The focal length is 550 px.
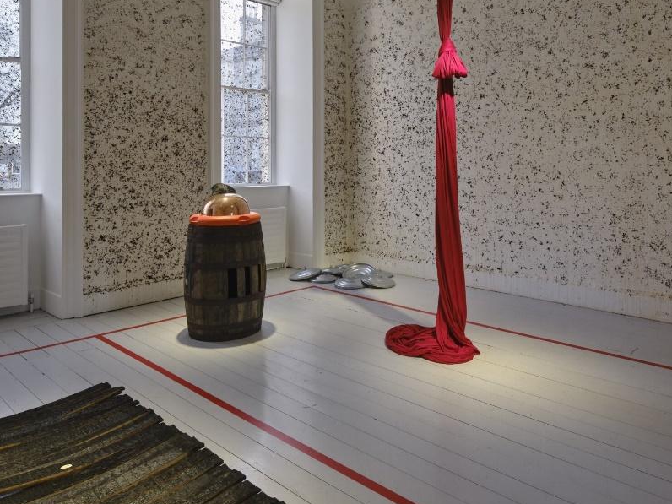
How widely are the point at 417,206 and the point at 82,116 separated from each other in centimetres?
290

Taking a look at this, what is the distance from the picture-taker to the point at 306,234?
572 cm

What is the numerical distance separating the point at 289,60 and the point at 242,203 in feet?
8.74

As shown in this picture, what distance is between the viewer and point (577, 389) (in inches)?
104

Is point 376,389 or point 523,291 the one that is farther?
point 523,291

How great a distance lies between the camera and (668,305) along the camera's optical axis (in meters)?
3.62

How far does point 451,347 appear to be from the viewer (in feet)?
10.5

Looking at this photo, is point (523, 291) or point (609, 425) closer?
point (609, 425)

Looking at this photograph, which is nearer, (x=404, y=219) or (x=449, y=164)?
(x=449, y=164)

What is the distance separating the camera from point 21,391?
2867mm

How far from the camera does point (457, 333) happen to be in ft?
10.5

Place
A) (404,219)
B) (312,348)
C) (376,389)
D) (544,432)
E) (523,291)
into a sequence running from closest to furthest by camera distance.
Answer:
(544,432), (376,389), (312,348), (523,291), (404,219)

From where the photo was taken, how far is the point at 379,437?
2260 mm

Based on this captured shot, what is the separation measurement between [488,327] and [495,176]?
1484 millimetres

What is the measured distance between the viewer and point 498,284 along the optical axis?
4.62 meters

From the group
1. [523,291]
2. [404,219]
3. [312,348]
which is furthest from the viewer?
[404,219]

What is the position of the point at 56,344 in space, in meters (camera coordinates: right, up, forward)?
(-1.66, -0.54, 3.58)

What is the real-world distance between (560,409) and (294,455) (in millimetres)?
1188

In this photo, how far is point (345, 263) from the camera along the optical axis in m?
5.76

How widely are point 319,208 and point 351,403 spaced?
3.26 m

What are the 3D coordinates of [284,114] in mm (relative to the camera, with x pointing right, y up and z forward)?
(-524, 1469, 5743)

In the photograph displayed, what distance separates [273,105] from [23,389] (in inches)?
148

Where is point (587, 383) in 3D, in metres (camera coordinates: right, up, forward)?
(1.27, -0.66, 2.70)
